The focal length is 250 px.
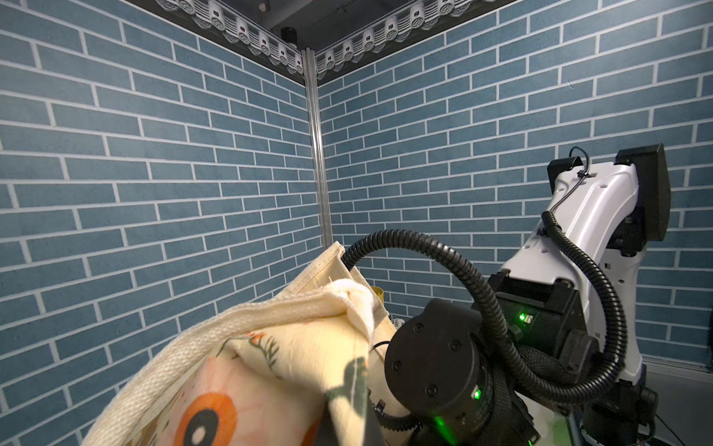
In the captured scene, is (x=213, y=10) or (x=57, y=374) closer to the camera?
(x=57, y=374)

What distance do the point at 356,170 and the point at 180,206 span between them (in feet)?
1.845

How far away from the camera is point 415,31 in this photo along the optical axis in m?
0.786

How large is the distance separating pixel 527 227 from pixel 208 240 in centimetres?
84.2

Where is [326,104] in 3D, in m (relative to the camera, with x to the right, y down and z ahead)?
(-0.115, -0.407, 0.964)

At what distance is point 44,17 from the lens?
1.380ft

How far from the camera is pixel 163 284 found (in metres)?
0.541

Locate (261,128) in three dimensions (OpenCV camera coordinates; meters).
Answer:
(-0.297, -0.272, 0.792)

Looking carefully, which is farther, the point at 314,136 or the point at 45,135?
the point at 314,136

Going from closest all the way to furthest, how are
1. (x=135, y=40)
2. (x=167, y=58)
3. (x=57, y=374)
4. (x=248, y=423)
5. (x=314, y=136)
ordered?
(x=248, y=423), (x=57, y=374), (x=135, y=40), (x=167, y=58), (x=314, y=136)

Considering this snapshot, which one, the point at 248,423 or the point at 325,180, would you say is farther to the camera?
the point at 325,180

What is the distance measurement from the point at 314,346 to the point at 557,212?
30.1cm

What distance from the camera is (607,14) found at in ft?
1.942

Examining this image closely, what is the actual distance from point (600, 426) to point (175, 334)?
0.833 metres

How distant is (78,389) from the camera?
0.419 m

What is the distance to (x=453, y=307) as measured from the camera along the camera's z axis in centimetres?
16.0

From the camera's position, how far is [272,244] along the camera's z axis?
0.812m

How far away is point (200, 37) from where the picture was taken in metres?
0.638

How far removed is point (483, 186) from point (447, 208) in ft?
0.373

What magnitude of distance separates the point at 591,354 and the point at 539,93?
684 mm

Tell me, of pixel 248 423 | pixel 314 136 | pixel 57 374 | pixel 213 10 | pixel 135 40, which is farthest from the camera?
pixel 314 136

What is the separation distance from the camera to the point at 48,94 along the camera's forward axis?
1.365ft

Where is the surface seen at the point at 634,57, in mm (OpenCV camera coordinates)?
(583, -325, 579)
